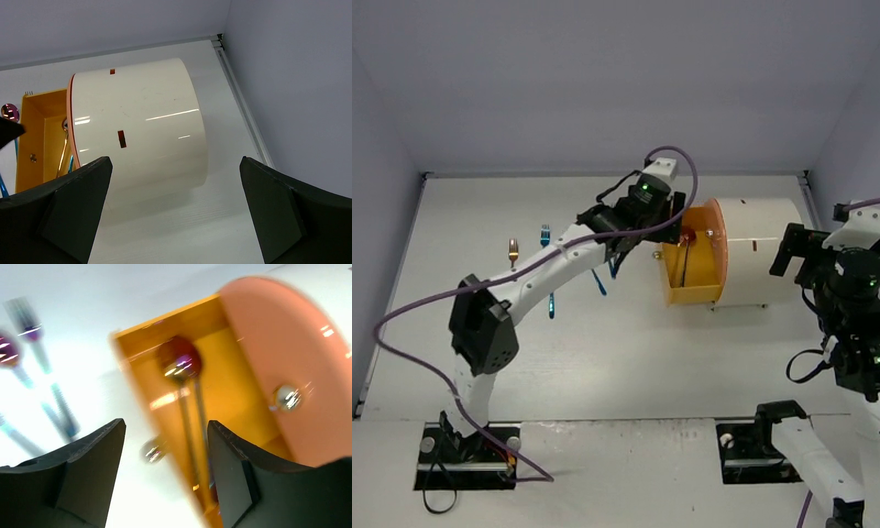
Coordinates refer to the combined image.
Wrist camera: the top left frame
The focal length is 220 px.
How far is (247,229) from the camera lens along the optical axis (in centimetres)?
43.7

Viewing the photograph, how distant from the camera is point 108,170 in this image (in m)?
0.146

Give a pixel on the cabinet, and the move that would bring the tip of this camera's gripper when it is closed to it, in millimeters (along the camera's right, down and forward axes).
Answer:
(143, 127), offset (-38, -26, 123)

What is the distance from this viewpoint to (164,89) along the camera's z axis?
11.43 inches

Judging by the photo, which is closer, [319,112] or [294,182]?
[294,182]

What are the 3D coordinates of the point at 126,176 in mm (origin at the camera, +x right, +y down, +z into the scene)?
(-62, 59, 280)

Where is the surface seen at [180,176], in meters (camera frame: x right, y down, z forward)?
(0.009, 0.064, 0.306)

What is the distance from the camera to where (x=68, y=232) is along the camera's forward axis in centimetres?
9.2

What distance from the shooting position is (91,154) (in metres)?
0.260

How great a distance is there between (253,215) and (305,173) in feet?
1.297

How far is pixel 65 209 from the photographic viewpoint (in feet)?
0.294

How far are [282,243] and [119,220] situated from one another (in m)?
0.413

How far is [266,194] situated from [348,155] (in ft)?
1.114

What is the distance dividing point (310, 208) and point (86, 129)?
24.8 cm

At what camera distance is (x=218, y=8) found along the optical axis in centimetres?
64.3

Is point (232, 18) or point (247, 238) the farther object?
point (232, 18)

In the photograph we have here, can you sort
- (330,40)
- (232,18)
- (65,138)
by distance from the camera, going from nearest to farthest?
(330,40)
(65,138)
(232,18)

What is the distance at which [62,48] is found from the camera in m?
0.646
